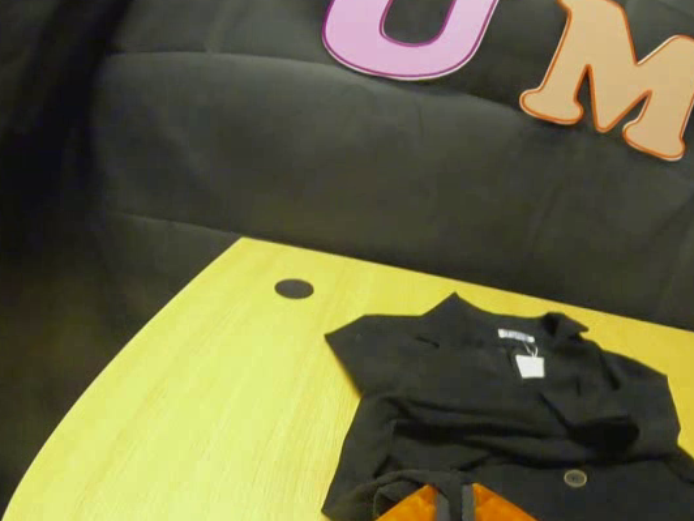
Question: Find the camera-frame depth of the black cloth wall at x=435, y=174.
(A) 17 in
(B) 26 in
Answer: (B)

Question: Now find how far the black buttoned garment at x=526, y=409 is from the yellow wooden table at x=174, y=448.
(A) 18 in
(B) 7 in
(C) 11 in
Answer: (C)

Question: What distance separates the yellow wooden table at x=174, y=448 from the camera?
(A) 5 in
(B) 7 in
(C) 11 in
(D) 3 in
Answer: (C)

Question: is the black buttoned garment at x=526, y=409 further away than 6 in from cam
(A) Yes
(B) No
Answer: (A)

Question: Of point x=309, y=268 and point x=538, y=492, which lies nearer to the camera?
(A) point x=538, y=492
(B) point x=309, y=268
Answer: (A)

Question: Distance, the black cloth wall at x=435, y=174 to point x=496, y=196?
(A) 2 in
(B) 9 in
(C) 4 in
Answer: (C)

